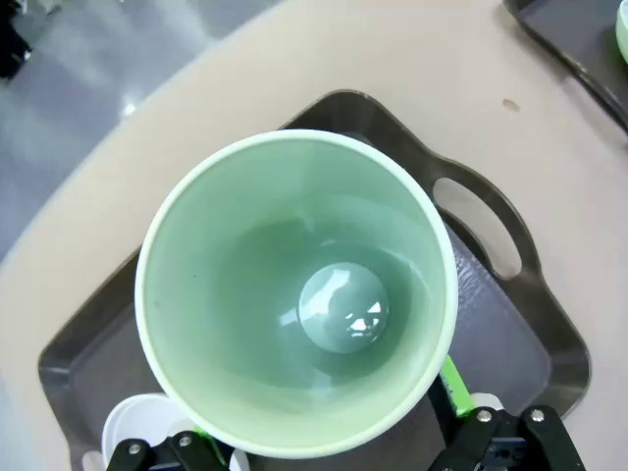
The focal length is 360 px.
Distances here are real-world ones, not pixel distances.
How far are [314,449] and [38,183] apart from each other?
1.904m

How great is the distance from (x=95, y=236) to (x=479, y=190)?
0.310 meters

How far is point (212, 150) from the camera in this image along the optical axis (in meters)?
0.270

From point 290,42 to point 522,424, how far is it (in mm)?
322

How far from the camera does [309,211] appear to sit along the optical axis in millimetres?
125

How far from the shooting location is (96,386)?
237 millimetres

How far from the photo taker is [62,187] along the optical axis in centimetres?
28.0

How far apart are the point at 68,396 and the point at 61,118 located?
181.0cm

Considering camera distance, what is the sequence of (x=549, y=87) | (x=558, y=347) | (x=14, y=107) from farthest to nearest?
(x=14, y=107) → (x=549, y=87) → (x=558, y=347)

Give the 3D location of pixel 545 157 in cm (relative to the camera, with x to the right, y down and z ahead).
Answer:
(19.9, -7.2, 24.6)

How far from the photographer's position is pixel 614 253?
0.224 m

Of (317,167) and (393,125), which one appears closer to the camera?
(317,167)

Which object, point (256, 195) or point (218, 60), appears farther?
point (218, 60)

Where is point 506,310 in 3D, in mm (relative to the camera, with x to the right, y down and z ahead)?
(139, 47, 219)

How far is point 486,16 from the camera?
277 millimetres

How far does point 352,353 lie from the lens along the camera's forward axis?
0.567ft

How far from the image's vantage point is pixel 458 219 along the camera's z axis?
0.793 ft

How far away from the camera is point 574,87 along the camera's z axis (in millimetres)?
254

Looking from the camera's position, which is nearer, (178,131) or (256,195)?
(256,195)

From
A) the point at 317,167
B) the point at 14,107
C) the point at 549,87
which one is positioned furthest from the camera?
the point at 14,107

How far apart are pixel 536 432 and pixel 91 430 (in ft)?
1.013

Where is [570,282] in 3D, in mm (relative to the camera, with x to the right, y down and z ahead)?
(206, 31, 225)

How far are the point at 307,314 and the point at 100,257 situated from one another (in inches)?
7.47
